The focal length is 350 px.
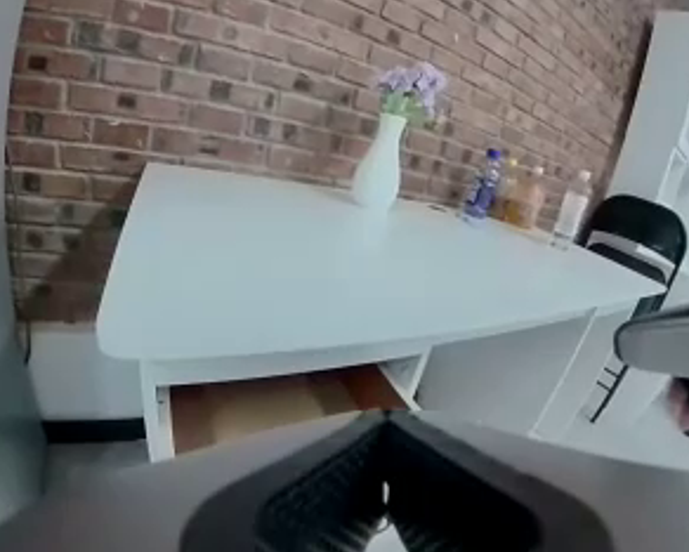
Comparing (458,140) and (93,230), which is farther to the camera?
(458,140)

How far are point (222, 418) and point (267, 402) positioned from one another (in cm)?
6.4

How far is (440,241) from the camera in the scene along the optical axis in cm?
64.3

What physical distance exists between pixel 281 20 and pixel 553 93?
0.989 metres

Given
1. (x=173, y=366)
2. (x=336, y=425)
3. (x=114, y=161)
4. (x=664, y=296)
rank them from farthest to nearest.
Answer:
1. (x=664, y=296)
2. (x=114, y=161)
3. (x=173, y=366)
4. (x=336, y=425)

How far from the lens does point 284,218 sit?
1.812 feet

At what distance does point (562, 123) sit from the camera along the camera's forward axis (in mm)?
1147

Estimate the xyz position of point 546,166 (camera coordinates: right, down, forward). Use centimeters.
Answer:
(77.4, -41.5, 120.4)

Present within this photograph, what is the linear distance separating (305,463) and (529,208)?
1125mm

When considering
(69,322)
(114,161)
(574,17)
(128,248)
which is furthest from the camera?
(574,17)

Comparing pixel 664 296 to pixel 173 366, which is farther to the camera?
pixel 664 296

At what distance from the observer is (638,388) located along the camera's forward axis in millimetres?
1235

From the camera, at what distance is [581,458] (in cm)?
6.6

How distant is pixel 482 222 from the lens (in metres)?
0.948

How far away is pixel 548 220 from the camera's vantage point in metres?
1.362

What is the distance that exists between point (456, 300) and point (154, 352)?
12.60 inches

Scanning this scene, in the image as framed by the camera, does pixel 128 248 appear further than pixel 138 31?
No

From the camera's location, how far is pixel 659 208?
1118mm

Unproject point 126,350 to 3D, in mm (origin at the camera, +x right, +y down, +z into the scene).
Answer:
(-140, 50, 216)

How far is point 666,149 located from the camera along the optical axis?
1118mm

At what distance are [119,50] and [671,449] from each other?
91.62 inches

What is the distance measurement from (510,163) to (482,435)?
1129 millimetres

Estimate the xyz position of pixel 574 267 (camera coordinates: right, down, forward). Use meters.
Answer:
(0.520, -0.010, 0.716)
